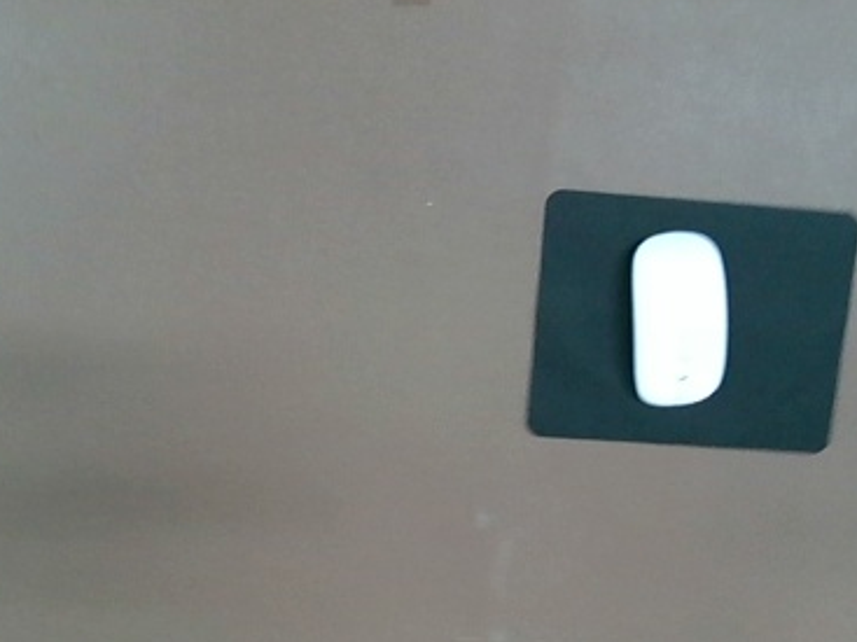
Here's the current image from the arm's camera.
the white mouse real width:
6 centimetres.
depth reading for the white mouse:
58 centimetres.
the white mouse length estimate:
11 centimetres.
